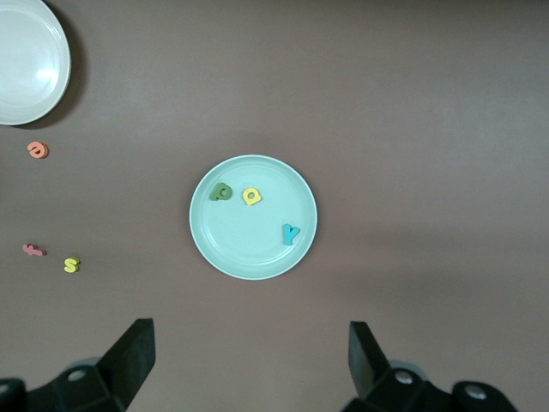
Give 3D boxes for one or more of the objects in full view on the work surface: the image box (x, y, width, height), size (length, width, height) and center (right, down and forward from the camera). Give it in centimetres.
- turquoise plate: [190, 154, 127, 126]; [19.6, 19.5, 2.1]; [-3.4, 2.0, 53.4] cm

